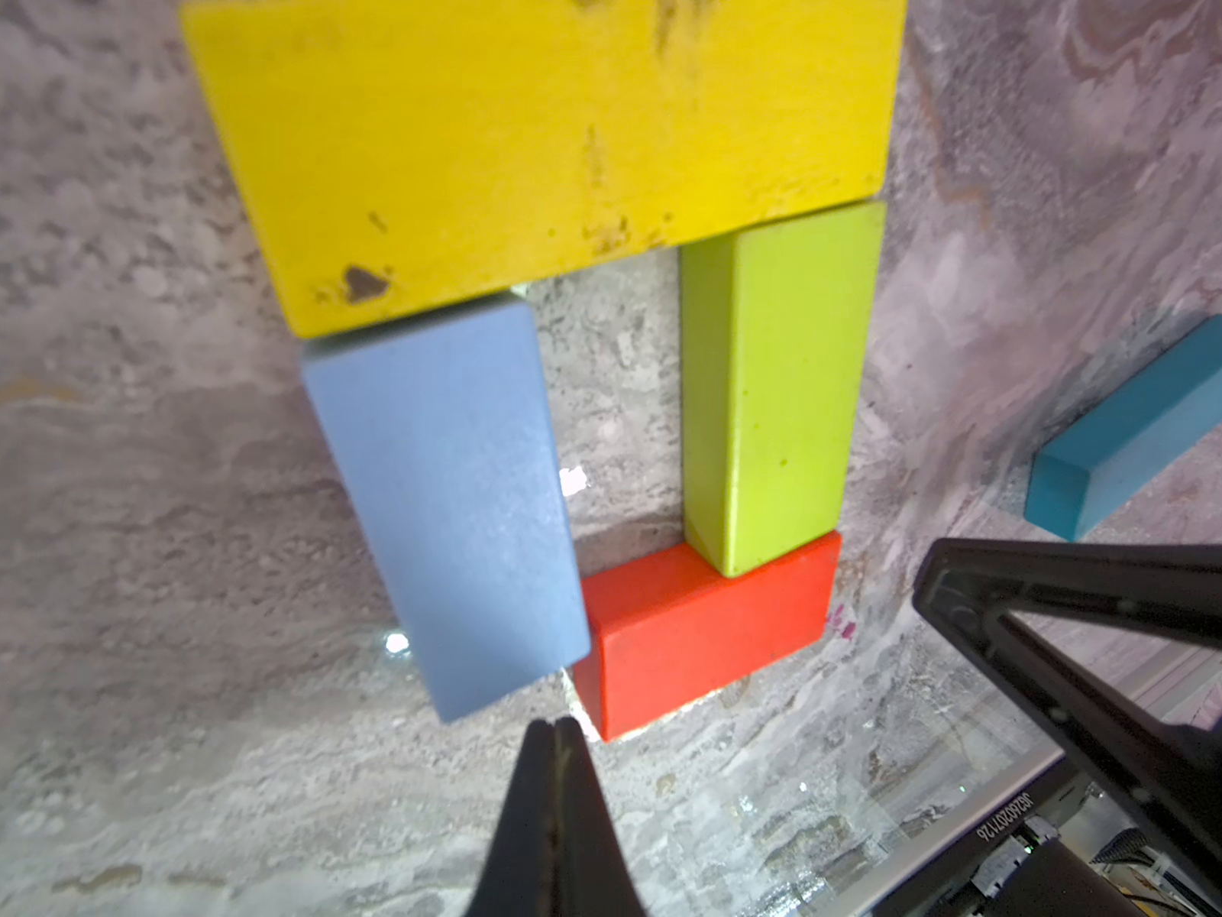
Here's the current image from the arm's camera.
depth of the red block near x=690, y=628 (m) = 0.10
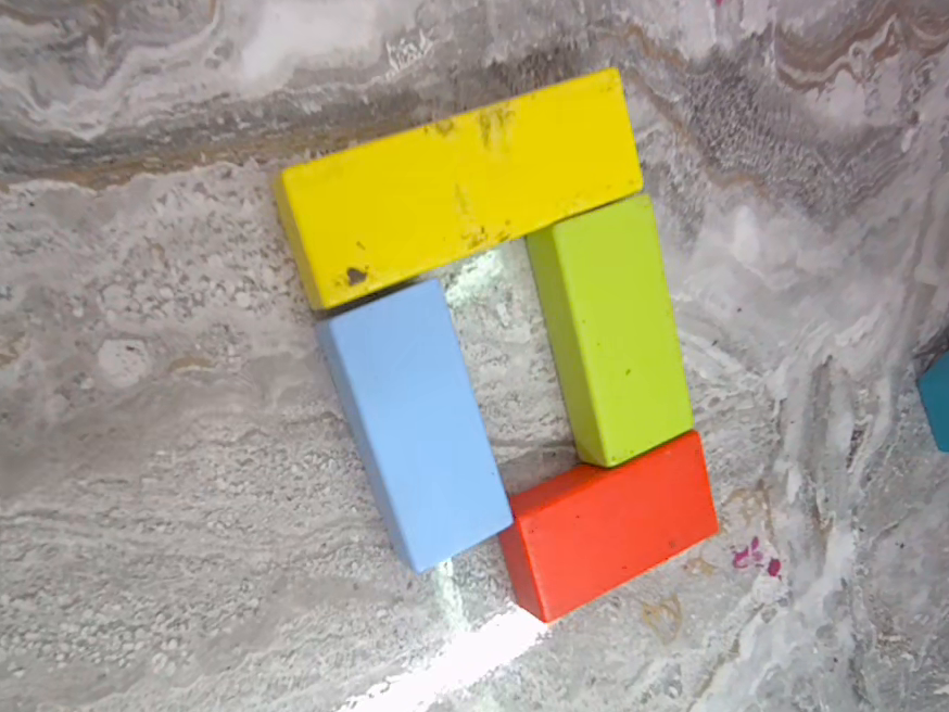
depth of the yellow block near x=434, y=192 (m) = 0.17
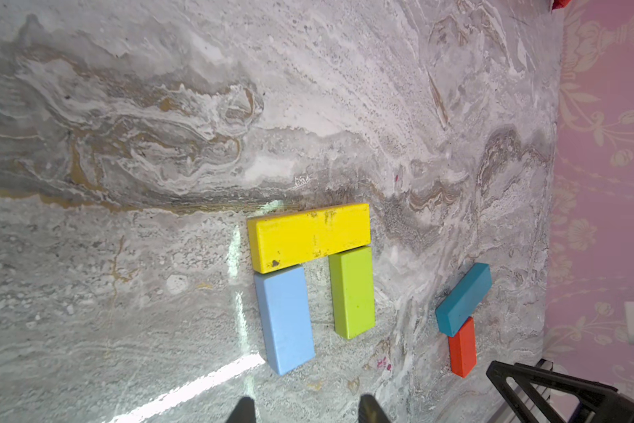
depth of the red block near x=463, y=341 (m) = 0.31
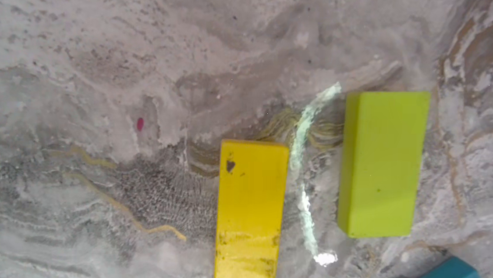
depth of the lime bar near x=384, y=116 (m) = 0.12
